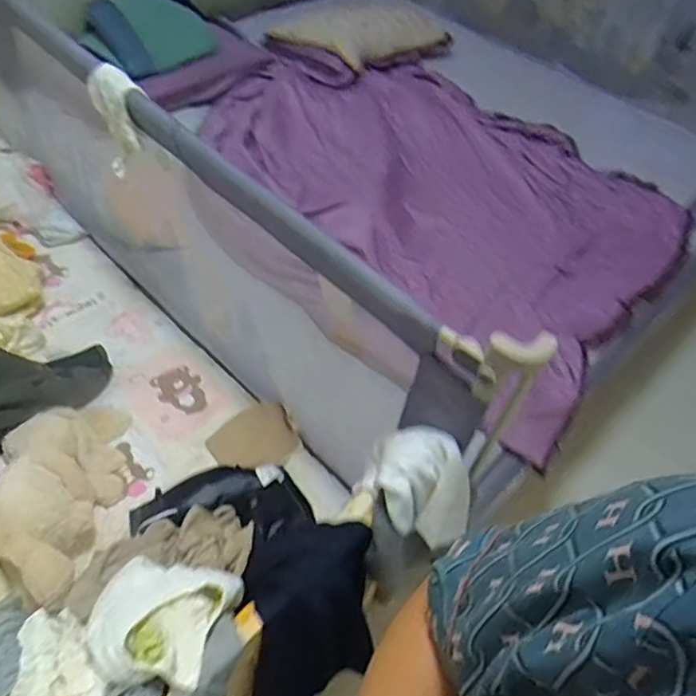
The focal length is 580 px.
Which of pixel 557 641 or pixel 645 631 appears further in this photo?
pixel 557 641

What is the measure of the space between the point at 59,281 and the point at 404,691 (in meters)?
1.292

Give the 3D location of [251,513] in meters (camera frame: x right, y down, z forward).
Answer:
(-0.169, 0.289, 1.003)

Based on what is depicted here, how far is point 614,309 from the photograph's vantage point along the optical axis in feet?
4.928

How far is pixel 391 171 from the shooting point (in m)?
1.728

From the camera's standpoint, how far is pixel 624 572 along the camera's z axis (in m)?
0.237

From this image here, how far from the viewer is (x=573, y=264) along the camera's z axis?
1547 mm

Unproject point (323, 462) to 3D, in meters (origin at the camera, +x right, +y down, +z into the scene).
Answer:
(-0.050, 0.232, 1.162)

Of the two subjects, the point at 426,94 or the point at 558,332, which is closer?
the point at 558,332

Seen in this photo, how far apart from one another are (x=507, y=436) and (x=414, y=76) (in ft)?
4.598

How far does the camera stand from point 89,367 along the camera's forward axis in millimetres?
1195

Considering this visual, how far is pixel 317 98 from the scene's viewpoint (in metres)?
1.912

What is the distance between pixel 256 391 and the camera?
1.250m

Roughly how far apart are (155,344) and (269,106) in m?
0.940

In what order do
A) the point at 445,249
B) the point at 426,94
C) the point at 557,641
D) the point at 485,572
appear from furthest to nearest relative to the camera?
the point at 426,94, the point at 445,249, the point at 485,572, the point at 557,641

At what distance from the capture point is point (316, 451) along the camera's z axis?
117.0cm

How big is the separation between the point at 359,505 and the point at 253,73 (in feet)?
5.266

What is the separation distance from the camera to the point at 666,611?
0.689ft

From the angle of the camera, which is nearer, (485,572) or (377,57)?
(485,572)

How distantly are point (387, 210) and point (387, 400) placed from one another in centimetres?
65.5

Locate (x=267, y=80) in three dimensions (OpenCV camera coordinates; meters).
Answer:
(-0.269, -0.893, 1.919)

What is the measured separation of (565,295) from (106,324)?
3.669ft

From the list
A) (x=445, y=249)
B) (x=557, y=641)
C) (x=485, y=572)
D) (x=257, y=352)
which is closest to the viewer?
(x=557, y=641)
